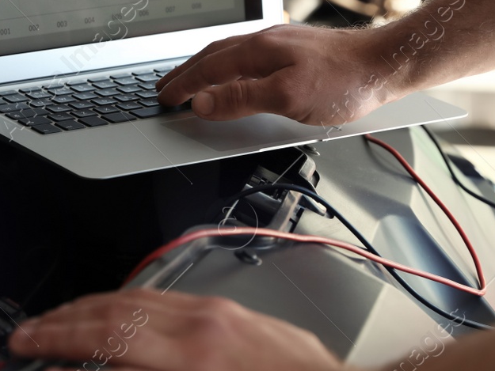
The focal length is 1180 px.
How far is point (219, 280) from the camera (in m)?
0.665
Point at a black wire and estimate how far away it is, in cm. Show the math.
Position in the image: (361, 240)
Edges: (269, 183), (493, 327)
Span in pixels = √((493 − 269)² + (327 − 183)²) = 266 px
Physical span ≈ 17.1 cm
Distance from the camera = focal length × physical span ÷ span in pixels = 1180 × 17.1 ÷ 266 = 75.9 cm
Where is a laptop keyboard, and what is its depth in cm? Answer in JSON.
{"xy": [81, 100], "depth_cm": 96.3}
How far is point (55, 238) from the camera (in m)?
0.784
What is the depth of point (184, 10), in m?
1.066
